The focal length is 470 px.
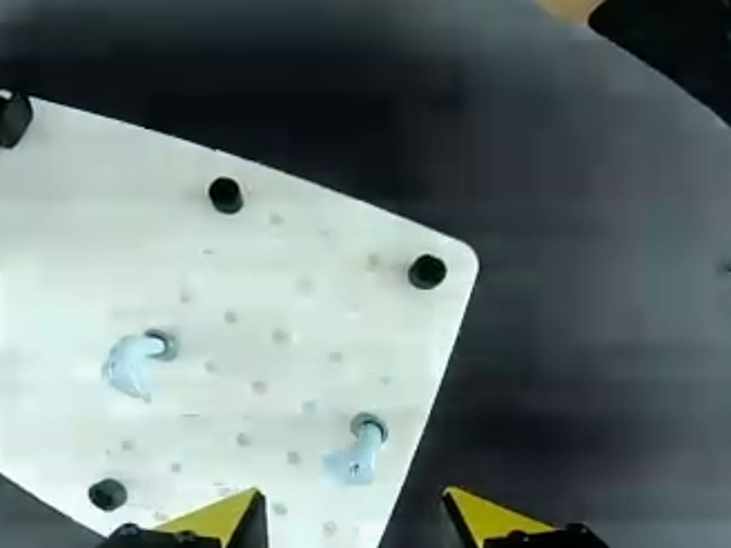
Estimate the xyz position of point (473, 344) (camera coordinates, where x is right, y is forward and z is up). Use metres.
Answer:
(0.043, 0.183, -0.027)

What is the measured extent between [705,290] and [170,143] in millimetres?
272

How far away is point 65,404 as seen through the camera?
5.88 inches

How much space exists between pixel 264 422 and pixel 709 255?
24.5cm

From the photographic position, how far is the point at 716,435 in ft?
0.621

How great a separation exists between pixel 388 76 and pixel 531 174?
0.080m

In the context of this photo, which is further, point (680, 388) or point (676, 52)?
point (676, 52)

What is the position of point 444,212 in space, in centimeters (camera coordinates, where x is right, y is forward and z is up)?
(3.3, 19.5, 2.6)

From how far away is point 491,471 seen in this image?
17.1 cm

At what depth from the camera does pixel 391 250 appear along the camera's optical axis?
18.0 cm

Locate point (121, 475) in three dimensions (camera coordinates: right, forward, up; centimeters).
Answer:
(-9.1, 14.6, -7.2)

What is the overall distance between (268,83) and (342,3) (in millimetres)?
67

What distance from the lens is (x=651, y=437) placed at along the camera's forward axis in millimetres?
184

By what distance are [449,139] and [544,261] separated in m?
0.069

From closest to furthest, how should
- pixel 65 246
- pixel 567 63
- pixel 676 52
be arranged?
pixel 65 246 < pixel 567 63 < pixel 676 52

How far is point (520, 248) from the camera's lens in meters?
0.196

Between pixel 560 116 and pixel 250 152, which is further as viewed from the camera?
pixel 560 116

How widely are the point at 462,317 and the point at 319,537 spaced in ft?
0.324

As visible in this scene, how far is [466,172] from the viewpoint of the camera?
202 mm

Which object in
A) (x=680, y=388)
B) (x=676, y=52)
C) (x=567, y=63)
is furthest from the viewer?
(x=676, y=52)

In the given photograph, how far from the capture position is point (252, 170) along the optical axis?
0.181 m

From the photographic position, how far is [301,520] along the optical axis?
15.1 centimetres
